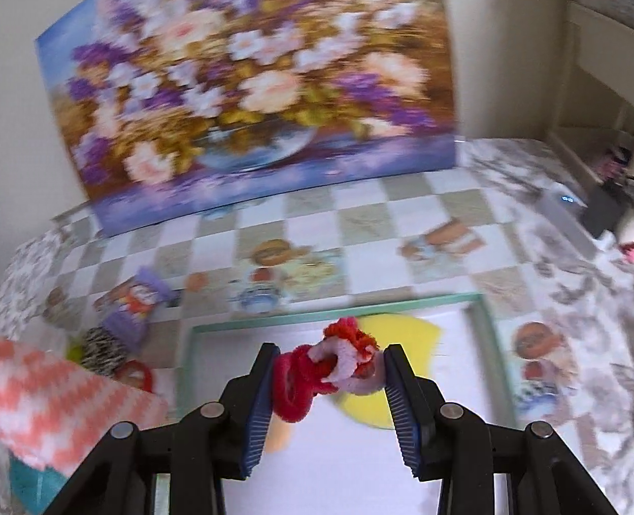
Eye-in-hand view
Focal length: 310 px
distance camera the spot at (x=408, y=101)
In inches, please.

14.0

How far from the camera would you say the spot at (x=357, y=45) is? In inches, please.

12.4

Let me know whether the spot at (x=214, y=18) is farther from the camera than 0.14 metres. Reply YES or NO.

YES

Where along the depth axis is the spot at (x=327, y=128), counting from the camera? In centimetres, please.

37.9

